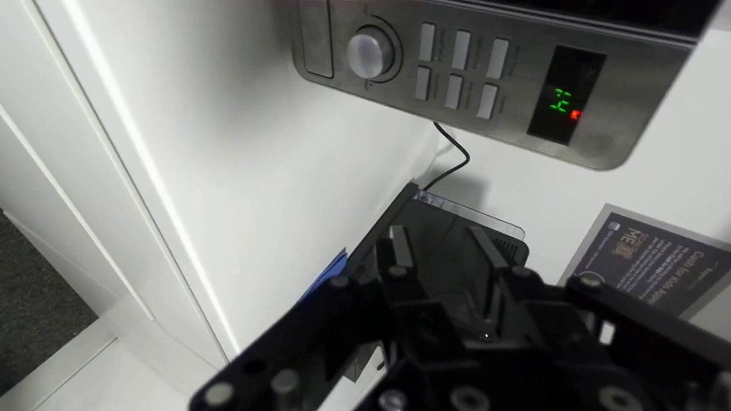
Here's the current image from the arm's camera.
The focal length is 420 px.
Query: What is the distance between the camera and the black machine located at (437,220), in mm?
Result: roughly 658 mm
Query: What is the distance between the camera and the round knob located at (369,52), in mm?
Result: roughly 259 mm
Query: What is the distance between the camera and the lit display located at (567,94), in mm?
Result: roughly 221 mm
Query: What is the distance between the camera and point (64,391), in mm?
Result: roughly 978 mm
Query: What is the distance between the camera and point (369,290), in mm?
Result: roughly 127 mm
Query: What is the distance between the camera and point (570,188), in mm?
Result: roughly 772 mm
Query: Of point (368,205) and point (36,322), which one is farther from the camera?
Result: point (36,322)
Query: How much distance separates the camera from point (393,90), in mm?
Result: roughly 279 mm
